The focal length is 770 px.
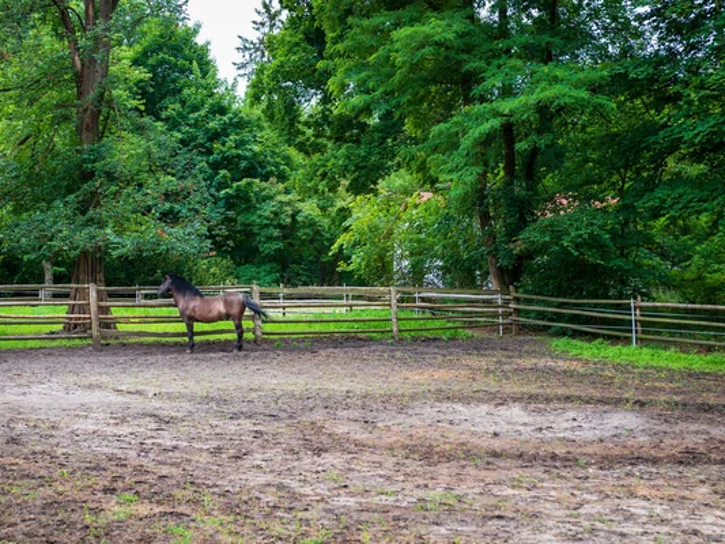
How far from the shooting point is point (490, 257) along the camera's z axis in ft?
59.9

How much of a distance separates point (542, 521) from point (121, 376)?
755 centimetres

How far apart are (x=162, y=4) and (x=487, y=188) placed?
8.13 m

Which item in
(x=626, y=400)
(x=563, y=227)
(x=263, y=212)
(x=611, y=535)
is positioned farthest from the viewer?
(x=263, y=212)

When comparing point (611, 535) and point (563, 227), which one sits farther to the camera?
point (563, 227)

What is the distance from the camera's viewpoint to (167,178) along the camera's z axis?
15586 millimetres

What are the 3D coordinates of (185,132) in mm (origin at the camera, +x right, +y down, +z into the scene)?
(-7454, -5877, 32229)

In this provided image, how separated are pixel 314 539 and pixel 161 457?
2.14 meters

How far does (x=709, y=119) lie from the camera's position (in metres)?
13.7

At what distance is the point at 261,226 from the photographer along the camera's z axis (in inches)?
1362

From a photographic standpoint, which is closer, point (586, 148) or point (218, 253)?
point (586, 148)

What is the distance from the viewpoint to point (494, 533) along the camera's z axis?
4317mm

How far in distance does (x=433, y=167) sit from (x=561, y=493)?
12.3 meters

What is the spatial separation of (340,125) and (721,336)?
10719mm

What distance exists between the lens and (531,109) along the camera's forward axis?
14466 mm

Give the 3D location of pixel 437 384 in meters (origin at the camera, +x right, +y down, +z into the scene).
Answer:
(0.98, 1.47, 10.07)

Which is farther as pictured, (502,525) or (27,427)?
(27,427)

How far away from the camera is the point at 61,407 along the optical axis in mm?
8000

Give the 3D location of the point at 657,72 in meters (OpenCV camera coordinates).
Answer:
(5.81, -3.92, 15.24)

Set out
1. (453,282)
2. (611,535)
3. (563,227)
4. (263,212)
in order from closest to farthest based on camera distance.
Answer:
(611,535) < (563,227) < (453,282) < (263,212)

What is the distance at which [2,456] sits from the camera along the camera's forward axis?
5.69m

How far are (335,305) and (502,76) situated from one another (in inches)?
218

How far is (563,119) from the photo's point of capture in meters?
17.0
